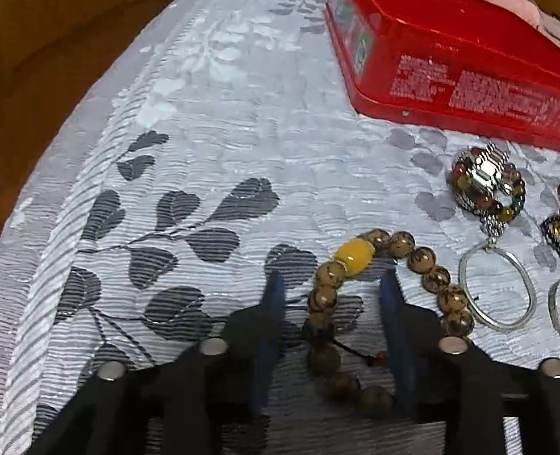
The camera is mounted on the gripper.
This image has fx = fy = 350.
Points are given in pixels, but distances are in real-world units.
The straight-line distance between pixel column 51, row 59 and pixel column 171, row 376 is 1.581 metres.
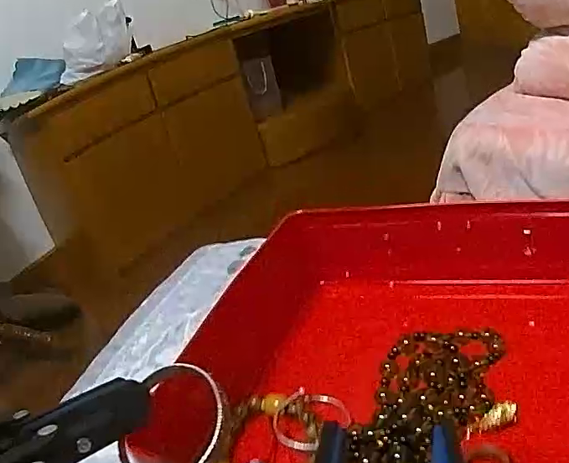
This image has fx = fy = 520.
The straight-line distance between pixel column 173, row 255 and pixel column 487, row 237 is 1.502 metres.
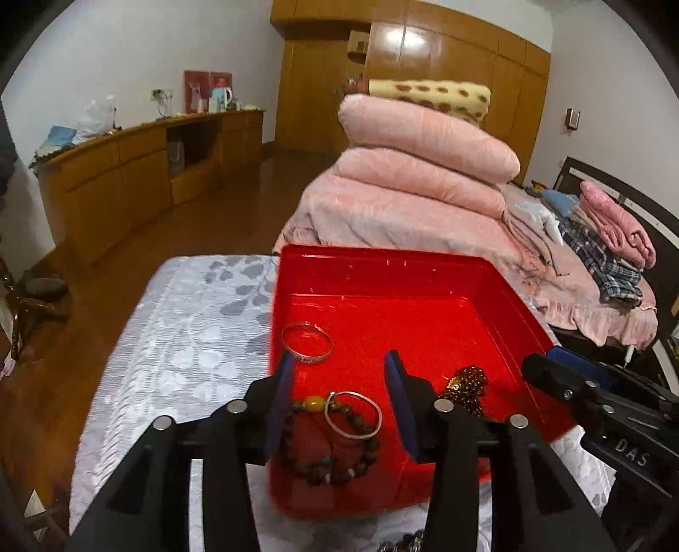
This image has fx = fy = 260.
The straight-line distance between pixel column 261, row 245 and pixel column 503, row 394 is 1.265 metres.
